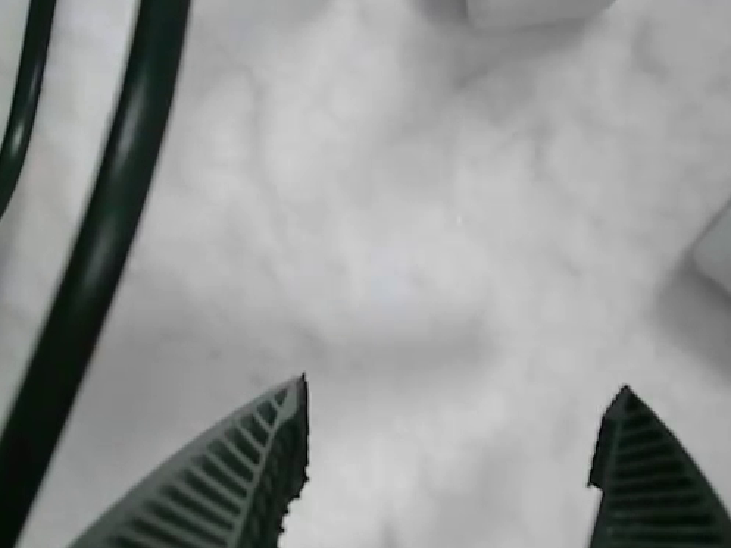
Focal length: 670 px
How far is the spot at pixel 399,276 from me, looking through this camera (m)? The camera is 0.139 m from the spot at pixel 399,276.
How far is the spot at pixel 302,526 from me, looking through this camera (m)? The camera is 0.150 m from the spot at pixel 302,526.
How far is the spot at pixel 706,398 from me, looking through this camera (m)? The camera is 0.144 m from the spot at pixel 706,398.
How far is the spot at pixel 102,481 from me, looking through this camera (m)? The camera is 0.150 m from the spot at pixel 102,481.
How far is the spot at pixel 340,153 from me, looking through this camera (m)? The camera is 0.135 m from the spot at pixel 340,153.
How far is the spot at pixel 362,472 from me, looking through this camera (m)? The camera is 0.148 m from the spot at pixel 362,472.
